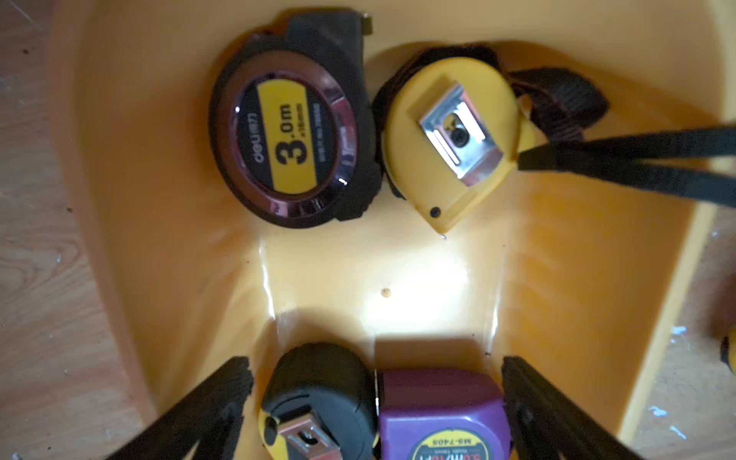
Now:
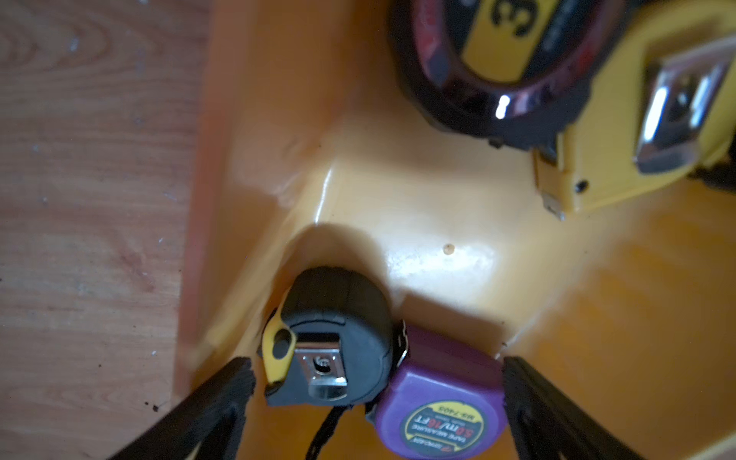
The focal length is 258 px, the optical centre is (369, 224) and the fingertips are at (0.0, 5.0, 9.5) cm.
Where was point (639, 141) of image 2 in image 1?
[450, 167]
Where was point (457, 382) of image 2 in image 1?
[437, 411]
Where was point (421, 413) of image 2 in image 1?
[420, 453]
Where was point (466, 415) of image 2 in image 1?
[462, 440]
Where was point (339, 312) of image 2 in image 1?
[299, 386]
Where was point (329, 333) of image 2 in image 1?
[302, 407]
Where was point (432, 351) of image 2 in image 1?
[407, 388]
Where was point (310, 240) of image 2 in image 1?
[277, 330]
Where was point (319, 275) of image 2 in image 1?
[289, 358]
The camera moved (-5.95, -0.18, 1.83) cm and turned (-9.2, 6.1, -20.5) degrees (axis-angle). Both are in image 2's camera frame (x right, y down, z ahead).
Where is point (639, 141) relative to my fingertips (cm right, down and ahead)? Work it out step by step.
Same point in image 1: (450, 167)
Lens distortion: small
Without the rotation = (450, 167) rotated by (9.2, -6.1, 20.5) degrees = (446, 153)
Disparity in x = 446 - 639 = -193 px
Pixels from centre = 446 - 369 = 77 px
Depth = (focal length * move right - pixels from centre * move ahead) / disparity = (258 * (-5.95) - 77 * 1.83) / (-193) = (-1535.1 - 140.91) / (-193) = -1676.01 / (-193) = 8.7 cm
Right of the camera = (x - centre x) * depth / focal length = (639 - 369) * 8.7 / 258 = 9.1 cm
Down from the camera = (y - centre y) * depth / focal length = (141 - 224) * 8.7 / 258 = -2.8 cm
Offset = (right, down, depth) - fingertips = (9.1, -2.8, 8.7) - (0.0, 5.0, 9.5) = (9.1, -7.8, -0.8) cm
Between the fingers? no
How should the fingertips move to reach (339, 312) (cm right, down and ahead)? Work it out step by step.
Same point in image 1: (299, 386)
Lens distortion: small
Without the rotation = (299, 386) rotated by (9.2, -6.1, 20.5) degrees = (231, 302)
Disparity in x = 231 - 339 = -108 px
Pixels from centre = 231 - 369 = -138 px
Depth = (focal length * move right - pixels from centre * move ahead) / disparity = (258 * (-5.95) - (-138) * 1.83) / (-108) = (-1535.1 - (-252.54)) / (-108) = -1282.56 / (-108) = 11.9 cm
Right of the camera ≈ -1.4 cm
Down from the camera ≈ 3.8 cm
Offset = (right, down, depth) - fingertips = (-1.4, 3.8, 11.9) - (0.0, 5.0, 9.5) = (-1.4, -1.2, 2.4) cm
Between the fingers? no
